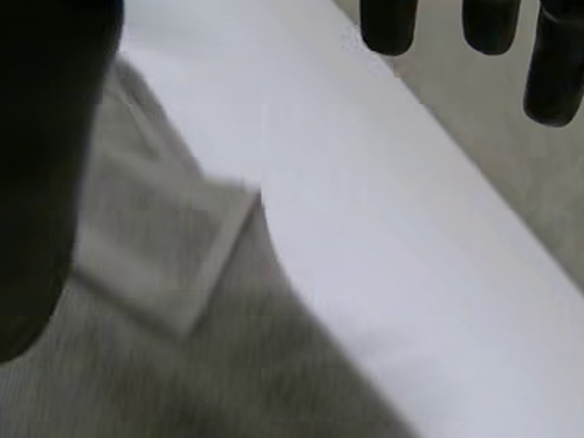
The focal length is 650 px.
So how far away from us is point x=262, y=334 in this picture? Answer in centimetres. A rough figure will do.
about 33 cm
Would point x=502, y=275 be more than 70 cm from the camera in this shot? (yes/no)
no
What's the distance to point x=65, y=433 from the camera position? Answer in centimetres. A rough figure will do.
about 24 cm
If I'm looking through this camera, how far away is point x=187, y=162? Answer in centimetres. A rough figure will do.
about 40 cm
From where this photo was taken, how far away is point x=555, y=418? Answer in centimetres. A rough figure will do.
about 42 cm
Quick one: depth of point x=108, y=414? Answer in centimetres. A rough figure will do.
about 25 cm
Estimate the distance between the camera and point x=488, y=270. Answer in centimetres. A rough figure will do.
about 53 cm
